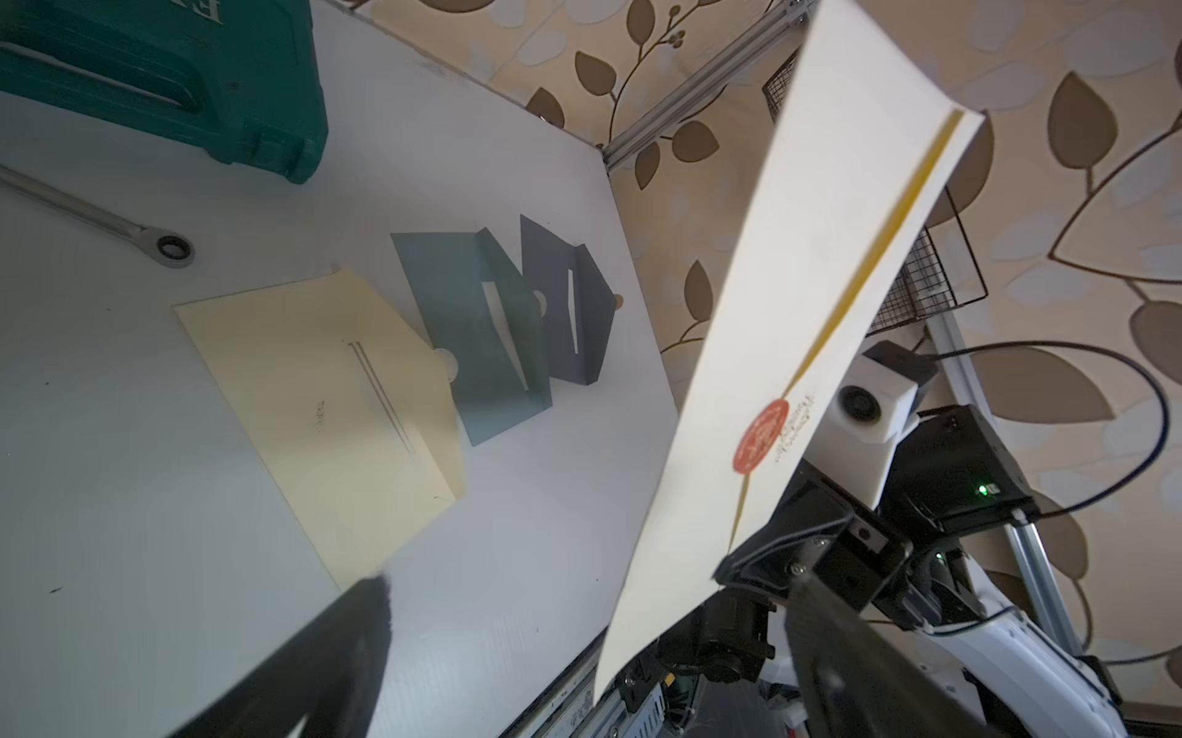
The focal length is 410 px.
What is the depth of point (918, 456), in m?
0.26
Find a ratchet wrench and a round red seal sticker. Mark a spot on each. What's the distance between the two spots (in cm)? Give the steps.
Ratchet wrench: pixel (157, 242), depth ≈ 27.2 cm
Round red seal sticker: pixel (761, 434), depth ≈ 14.8 cm
Difference in the image plane ≈ 36.1 cm
Depth difference = 27.2 − 14.8 = 12.4 cm
Distance = √(difference in the image plane² + depth difference²) = √(36.1² + 12.4²) = 38.2 cm
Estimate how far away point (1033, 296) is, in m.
0.53
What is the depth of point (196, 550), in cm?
25.1
